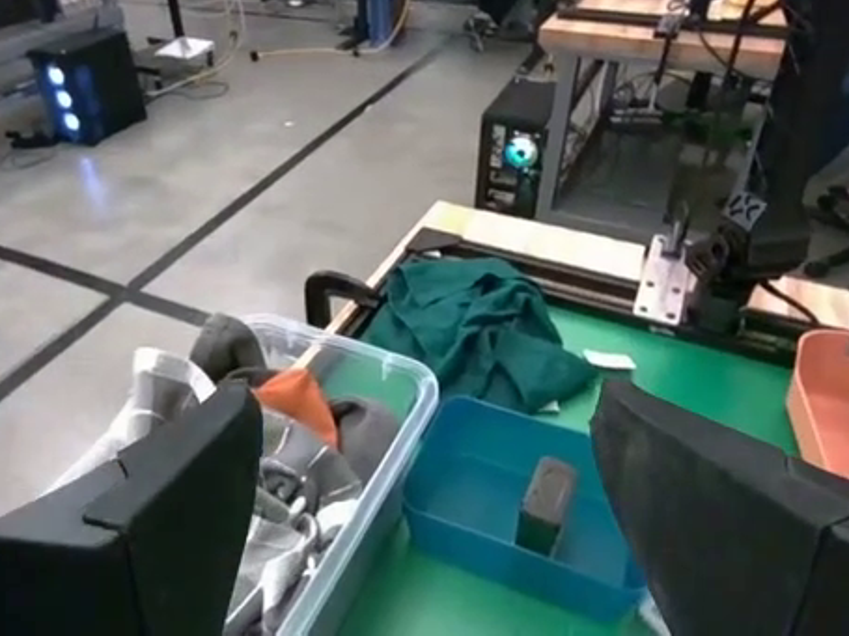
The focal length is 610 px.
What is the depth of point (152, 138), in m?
3.44
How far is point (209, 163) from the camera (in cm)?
314.2
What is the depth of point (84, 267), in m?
2.41
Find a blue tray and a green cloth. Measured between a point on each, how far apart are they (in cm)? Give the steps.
Blue tray: pixel (486, 442), depth ≈ 55.5 cm
Green cloth: pixel (461, 318), depth ≈ 66.3 cm
Offset across the image ≈ 11.3 cm
Depth offset = 66.3 - 55.5 = 10.8 cm
Straight-line distance = sqrt(offset across the image^2 + depth offset^2) = sqrt(11.3^2 + 10.8^2) = 15.6 cm
